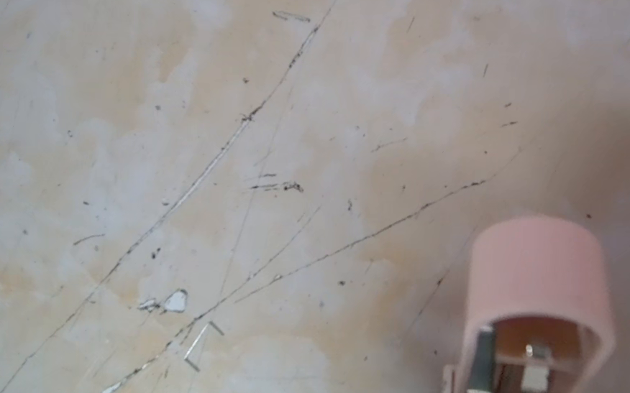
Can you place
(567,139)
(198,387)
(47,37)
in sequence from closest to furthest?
(567,139) < (198,387) < (47,37)

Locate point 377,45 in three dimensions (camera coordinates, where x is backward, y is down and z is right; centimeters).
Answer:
(-14.7, -4.4, 2.0)

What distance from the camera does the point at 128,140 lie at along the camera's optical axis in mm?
167

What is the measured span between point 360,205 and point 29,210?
0.359 feet

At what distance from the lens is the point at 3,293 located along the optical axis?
0.173m

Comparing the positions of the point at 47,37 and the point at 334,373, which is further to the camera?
the point at 47,37

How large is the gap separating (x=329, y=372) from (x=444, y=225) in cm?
5.2

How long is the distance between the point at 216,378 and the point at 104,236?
5.5 cm

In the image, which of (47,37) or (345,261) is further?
(47,37)

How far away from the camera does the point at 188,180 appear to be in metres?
0.159

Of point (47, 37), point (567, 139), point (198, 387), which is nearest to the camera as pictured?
point (567, 139)

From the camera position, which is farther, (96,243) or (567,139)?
(96,243)

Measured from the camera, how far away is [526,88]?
0.436 feet

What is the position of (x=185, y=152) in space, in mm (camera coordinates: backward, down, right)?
(-161, -13, -39)

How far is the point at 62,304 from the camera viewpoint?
16.7cm

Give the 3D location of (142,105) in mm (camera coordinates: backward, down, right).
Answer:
(-167, -28, -54)

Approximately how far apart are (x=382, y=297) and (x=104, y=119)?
0.347 ft

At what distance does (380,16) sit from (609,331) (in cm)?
11.1

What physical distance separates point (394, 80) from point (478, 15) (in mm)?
31

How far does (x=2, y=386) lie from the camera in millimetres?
169

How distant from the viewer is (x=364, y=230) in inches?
5.59

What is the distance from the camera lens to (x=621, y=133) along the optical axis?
0.408ft

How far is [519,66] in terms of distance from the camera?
13.4 centimetres
